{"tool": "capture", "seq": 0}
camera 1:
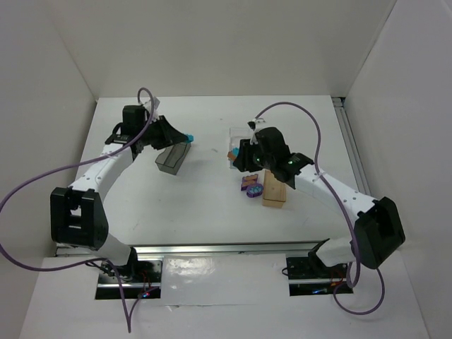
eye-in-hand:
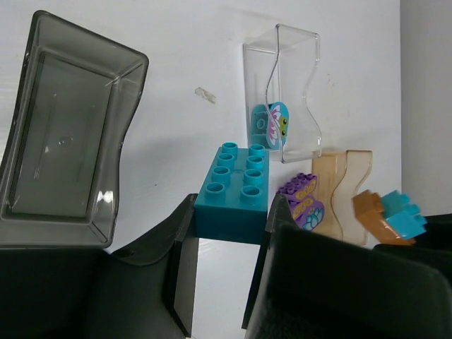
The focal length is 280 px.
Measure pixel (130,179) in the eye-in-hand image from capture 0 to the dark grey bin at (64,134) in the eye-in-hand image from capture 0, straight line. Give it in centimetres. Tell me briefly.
Looks like 7.4 cm.
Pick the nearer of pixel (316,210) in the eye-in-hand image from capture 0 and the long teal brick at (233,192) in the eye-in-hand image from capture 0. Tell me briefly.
I'd say the long teal brick at (233,192) in the eye-in-hand image from capture 0.
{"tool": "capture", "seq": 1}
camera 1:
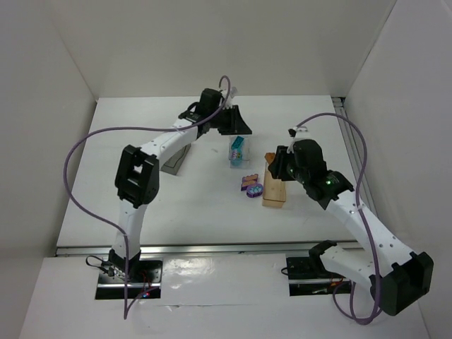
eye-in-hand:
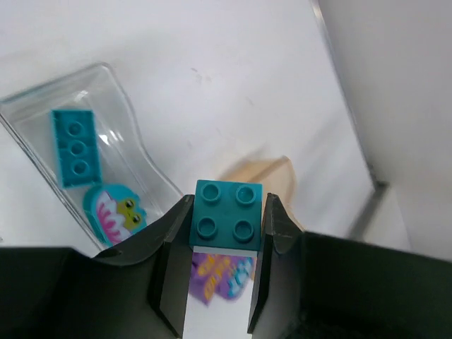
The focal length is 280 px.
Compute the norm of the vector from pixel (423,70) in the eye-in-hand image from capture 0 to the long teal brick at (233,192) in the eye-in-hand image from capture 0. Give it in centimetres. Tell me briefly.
About 75.8 cm.
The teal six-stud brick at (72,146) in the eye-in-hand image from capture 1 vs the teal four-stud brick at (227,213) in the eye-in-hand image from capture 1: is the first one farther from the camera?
Yes
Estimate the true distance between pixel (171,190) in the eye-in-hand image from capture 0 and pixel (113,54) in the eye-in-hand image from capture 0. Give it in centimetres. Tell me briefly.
Roughly 15.1 cm in a straight line.
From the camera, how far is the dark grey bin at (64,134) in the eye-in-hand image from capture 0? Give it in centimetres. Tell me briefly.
Somewhere near 24.9 cm.
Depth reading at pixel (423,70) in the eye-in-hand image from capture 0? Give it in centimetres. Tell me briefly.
I'd say 66.3 cm.
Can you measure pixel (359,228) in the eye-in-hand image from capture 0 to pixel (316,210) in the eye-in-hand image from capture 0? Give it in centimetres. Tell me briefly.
roughly 11.0 cm
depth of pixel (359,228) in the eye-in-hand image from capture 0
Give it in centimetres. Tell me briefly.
Close to 47.8 cm.
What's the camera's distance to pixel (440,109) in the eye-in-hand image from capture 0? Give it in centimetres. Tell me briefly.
65.3 cm.
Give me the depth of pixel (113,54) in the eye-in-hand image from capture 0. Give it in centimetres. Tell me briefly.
Pixel (113,54) in the eye-in-hand image from capture 0 sits about 22.6 cm away.
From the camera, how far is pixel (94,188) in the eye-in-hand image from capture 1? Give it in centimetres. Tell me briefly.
Approximately 23.4 cm.
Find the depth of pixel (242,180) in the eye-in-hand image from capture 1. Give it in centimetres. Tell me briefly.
It's roughly 35.0 cm from the lens.
